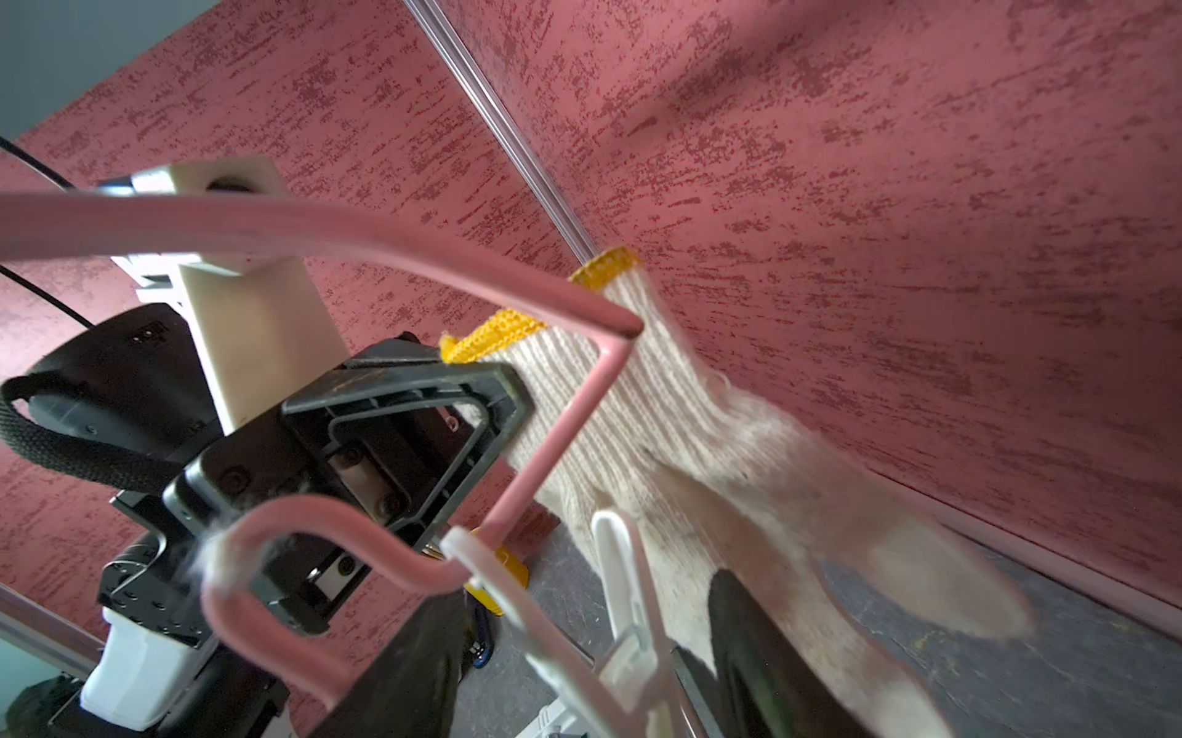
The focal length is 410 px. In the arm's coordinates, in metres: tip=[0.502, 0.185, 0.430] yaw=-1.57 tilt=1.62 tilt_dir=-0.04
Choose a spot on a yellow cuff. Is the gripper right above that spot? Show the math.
Yellow cuff: at (514, 329)
Spot straight below the gripper: (623, 638)
Gap right in the image: about 0.011 m, ignoring height (the point only appears left of the landing spot because of the viewpoint)
Gap up in the image: about 0.037 m
Image right, in the arm's axes = (cos(yaw), sin(yaw)) = (cos(-1.57), sin(-1.57)) = (0.001, -1.000)
Image up, in the arm's axes = (-sin(yaw), cos(yaw)) = (1.000, 0.001)
Move = gap right * image right + gap up * image up = 0.011 * (0.001, -1.000) + 0.037 * (1.000, 0.001) = (0.037, -0.011) m
New position = tip + move = (0.502, 0.185) + (0.037, -0.011) = (0.539, 0.174) m
Distance to move = sqrt(0.037^2 + (-0.011)^2) = 0.039 m
Lined up (within 0.02 m)? 0.039 >= 0.02, so no
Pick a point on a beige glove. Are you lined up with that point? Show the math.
Beige glove: at (740, 475)
Spot straight below the gripper: (623, 638)
Gap right in the image: about 0.043 m
Gap up in the image: about 0.020 m
Image right, in the arm's axes = (cos(yaw), sin(yaw)) = (cos(-1.57), sin(-1.57)) = (0.001, -1.000)
Image up, in the arm's axes = (-sin(yaw), cos(yaw)) = (1.000, 0.001)
Move = gap right * image right + gap up * image up = 0.043 * (0.001, -1.000) + 0.020 * (1.000, 0.001) = (0.020, -0.043) m
New position = tip + move = (0.502, 0.185) + (0.020, -0.043) = (0.522, 0.142) m
Distance to move = sqrt(0.020^2 + (-0.043)^2) = 0.047 m
Lined up (within 0.02 m)? 0.047 >= 0.02, so no
